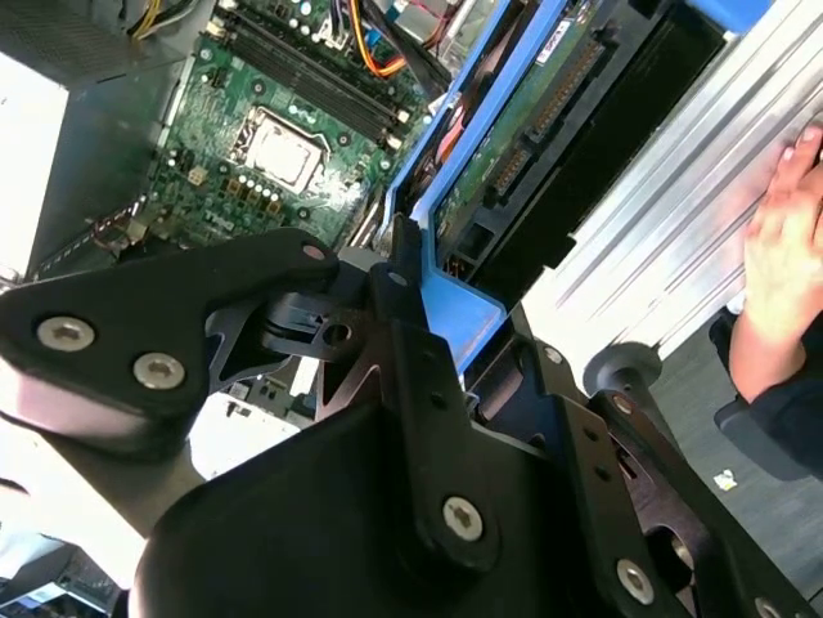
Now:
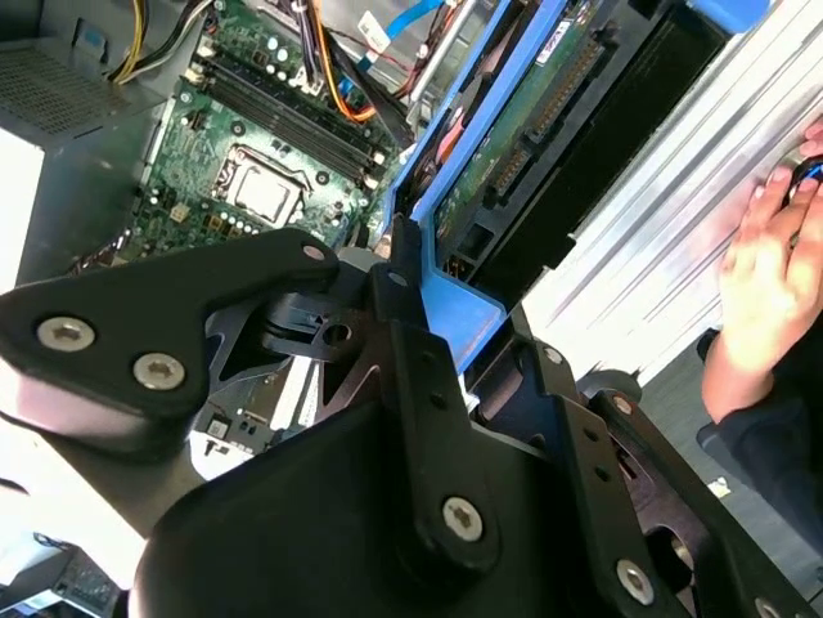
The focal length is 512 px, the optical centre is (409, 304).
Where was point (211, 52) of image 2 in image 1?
[233, 3]
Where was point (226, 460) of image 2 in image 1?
[248, 423]
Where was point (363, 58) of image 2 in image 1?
[390, 8]
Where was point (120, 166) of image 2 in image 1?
[137, 128]
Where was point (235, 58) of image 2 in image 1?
[257, 12]
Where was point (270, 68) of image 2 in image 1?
[293, 22]
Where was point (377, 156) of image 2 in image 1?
[401, 114]
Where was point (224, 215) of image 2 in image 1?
[242, 179]
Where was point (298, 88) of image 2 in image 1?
[322, 42]
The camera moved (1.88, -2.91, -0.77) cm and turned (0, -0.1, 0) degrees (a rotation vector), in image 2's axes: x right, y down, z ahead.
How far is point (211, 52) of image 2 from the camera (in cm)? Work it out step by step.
Match in image 1: (233, 3)
Lens distortion: small
Corrected for the turn = (233, 3) rotated by (0, 0.1, 0) degrees = (234, 3)
Disparity in y = 3 − 52 = -49 px
Pixels from centre = 3 − 304 = -301 px
Depth = (focal length × move down − pixels from centre × move ahead) / disparity = (512 × (-2.91) − (-301) × (-0.77)) / (-49) = (-1489.92 − 231.77) / (-49) = -1721.69 / (-49) = 35.1 cm
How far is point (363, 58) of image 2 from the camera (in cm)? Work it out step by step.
Match in image 1: (390, 8)
Lens distortion: small
Corrected for the turn = (390, 8) rotated by (0, 0.1, 0) degrees = (391, 8)
Disparity in y = 8 − 58 = -50 px
Pixels from centre = 8 − 304 = -296 px
Depth = (focal length × move down − pixels from centre × move ahead) / disparity = (512 × (-2.91) − (-296) × (-0.77)) / (-50) = (-1489.92 − 227.92) / (-50) = -1717.84 / (-50) = 34.4 cm
